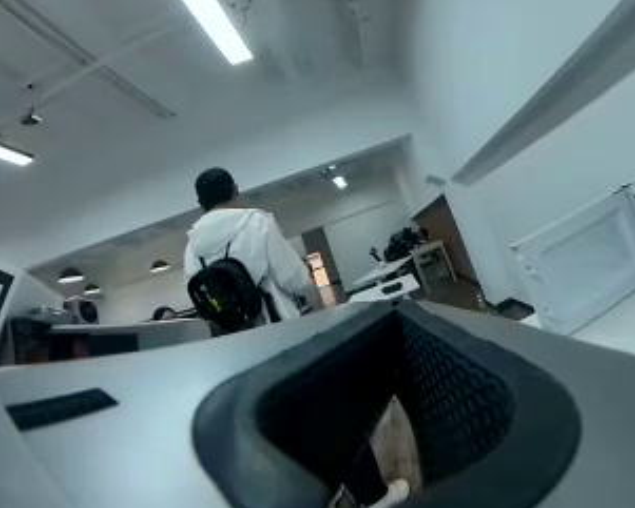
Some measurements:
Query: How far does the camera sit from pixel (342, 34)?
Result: 283.8 cm.
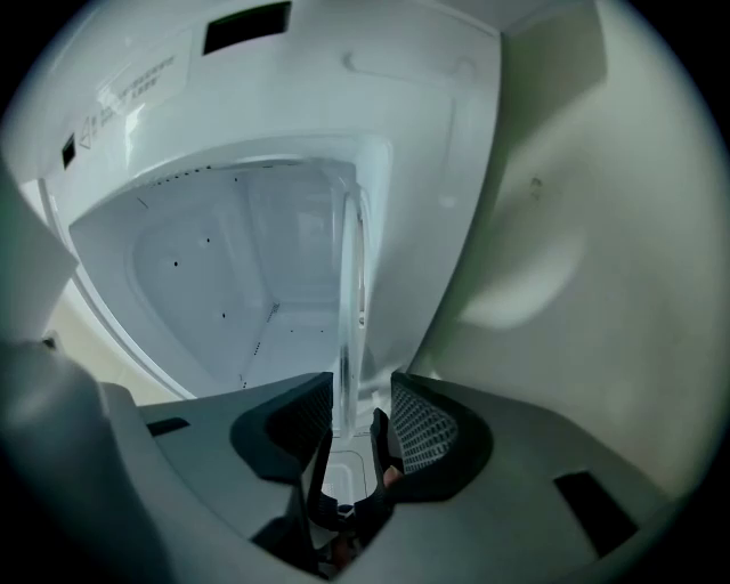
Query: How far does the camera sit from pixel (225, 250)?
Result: 21.8 cm.
